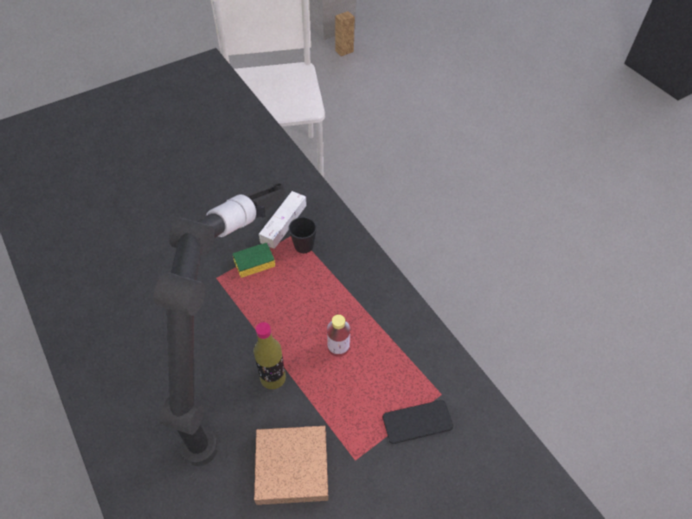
(1) distance from camera to the bottle near column 269, row 358? [m] Format: JSON
Solution: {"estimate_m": 1.28}
(2) Does the gap between the lens and the sponge near column 253, row 259 exceed 3m? Format: JSON
Solution: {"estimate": false}
(3) If I'm looking through this camera, how far away is point column 420, row 427? [m] Format: JSON
Solution: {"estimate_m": 1.34}
(4) distance camera the cup near column 303, row 231
[m] Format: JSON
Solution: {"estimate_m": 1.64}
